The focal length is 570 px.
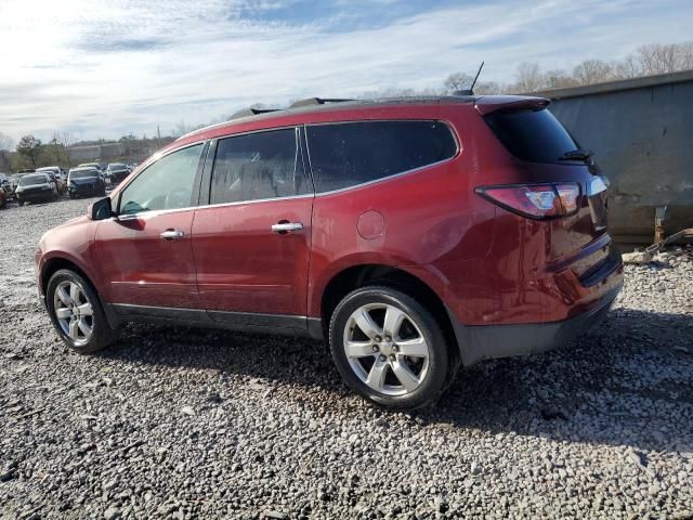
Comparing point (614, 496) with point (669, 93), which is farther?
point (669, 93)

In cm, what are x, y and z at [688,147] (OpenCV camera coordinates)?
(382, -125, 638)

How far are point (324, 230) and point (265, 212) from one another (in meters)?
0.51

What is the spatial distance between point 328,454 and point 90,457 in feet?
4.59

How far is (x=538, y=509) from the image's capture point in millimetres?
2561

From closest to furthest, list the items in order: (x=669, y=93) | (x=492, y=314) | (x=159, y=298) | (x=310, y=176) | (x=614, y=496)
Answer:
1. (x=614, y=496)
2. (x=492, y=314)
3. (x=310, y=176)
4. (x=159, y=298)
5. (x=669, y=93)

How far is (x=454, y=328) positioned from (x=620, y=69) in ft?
118

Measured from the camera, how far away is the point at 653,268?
5.91m

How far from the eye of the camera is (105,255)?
4723 millimetres

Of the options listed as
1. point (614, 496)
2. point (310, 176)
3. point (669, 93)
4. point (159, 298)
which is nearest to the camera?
point (614, 496)

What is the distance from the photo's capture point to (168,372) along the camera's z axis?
14.8 feet

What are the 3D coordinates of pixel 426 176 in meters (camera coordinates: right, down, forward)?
(0.44, -0.47, 3.19)

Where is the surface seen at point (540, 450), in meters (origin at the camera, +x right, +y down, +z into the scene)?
(1.03, 1.00, 3.01)

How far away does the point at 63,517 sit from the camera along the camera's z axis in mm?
2816

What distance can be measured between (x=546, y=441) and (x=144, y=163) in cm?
360

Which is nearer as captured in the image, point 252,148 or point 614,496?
point 614,496

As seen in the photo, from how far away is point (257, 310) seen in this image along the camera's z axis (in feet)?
13.0

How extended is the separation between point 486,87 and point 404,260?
713cm

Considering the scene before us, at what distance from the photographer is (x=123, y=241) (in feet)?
15.0

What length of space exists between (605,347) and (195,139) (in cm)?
341

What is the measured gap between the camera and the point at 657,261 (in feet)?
19.8

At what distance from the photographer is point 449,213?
121 inches

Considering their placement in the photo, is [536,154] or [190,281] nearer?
[536,154]
